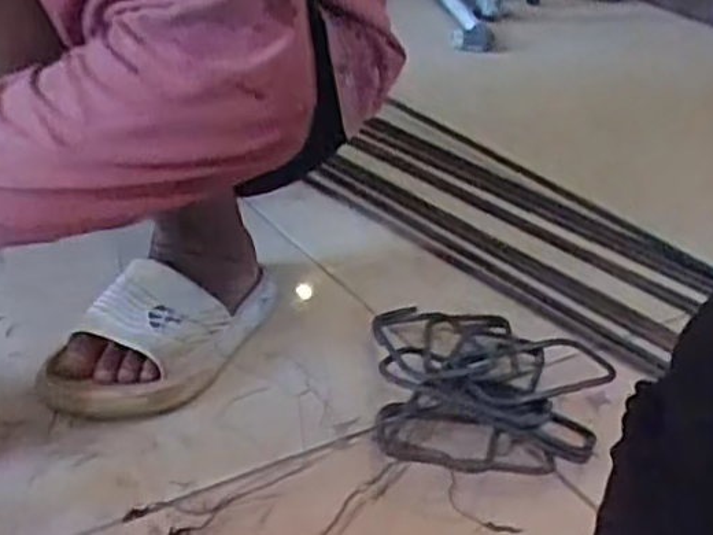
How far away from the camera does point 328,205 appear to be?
36.51 inches

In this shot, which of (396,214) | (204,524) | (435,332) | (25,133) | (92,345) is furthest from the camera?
(396,214)

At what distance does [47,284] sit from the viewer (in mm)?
775

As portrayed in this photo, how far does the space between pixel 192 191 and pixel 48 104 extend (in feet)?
0.293

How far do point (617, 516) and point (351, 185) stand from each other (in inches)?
25.19

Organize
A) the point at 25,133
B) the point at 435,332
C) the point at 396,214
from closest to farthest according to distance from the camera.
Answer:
the point at 25,133 < the point at 435,332 < the point at 396,214

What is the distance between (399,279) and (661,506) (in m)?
0.565

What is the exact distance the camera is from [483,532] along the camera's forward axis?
640 mm

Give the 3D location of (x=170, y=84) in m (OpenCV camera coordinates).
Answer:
(-0.092, -0.091, 0.434)

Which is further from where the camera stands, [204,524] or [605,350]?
[605,350]

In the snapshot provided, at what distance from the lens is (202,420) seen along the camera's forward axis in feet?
2.159

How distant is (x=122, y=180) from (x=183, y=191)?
34 millimetres

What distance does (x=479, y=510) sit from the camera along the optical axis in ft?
2.145

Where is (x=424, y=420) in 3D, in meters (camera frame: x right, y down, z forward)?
(0.056, 0.126, 0.727)

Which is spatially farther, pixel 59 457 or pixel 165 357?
pixel 165 357

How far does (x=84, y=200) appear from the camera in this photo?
18.48 inches

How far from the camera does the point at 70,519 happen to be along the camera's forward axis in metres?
0.598

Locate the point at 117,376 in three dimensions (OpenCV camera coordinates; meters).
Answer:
(-0.187, 0.085, 0.685)

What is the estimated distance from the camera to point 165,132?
45.3 cm

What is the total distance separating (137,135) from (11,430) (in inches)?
12.78

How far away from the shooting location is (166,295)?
71.8 centimetres

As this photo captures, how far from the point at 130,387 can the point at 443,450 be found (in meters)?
0.251

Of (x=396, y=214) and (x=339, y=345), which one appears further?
(x=396, y=214)
